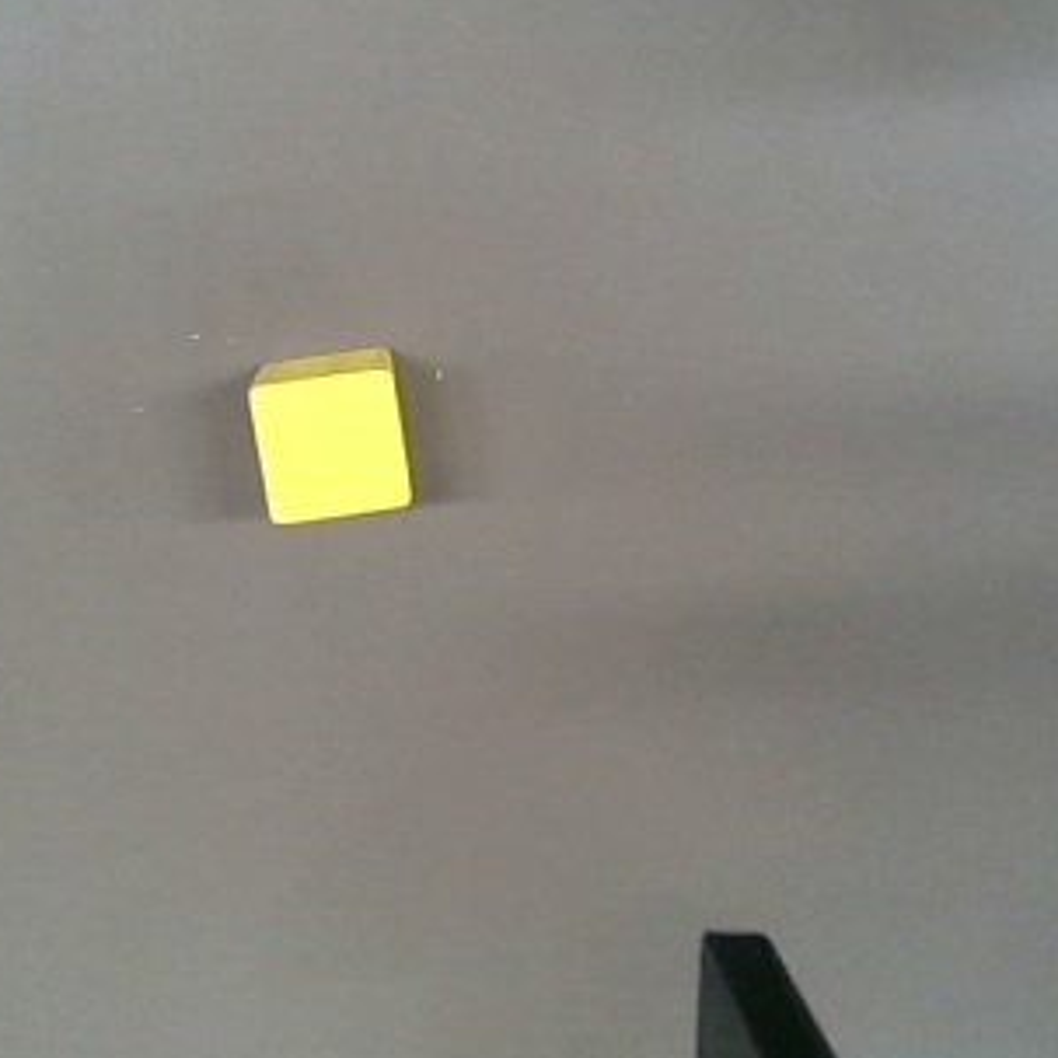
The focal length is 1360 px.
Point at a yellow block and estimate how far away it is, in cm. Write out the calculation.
Location: (329, 413)
Edges: (317, 359), (341, 514)
Apparent size = sqrt((341 - 317)^2 + (514 - 359)^2) = 157 px
Actual size ≈ 5.4 cm
Depth = focal length * actual size / apparent size = 1360 * 5.4 / 157 = 46.8 cm
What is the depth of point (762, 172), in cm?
48.9
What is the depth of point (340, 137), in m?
0.484
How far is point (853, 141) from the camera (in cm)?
48.7
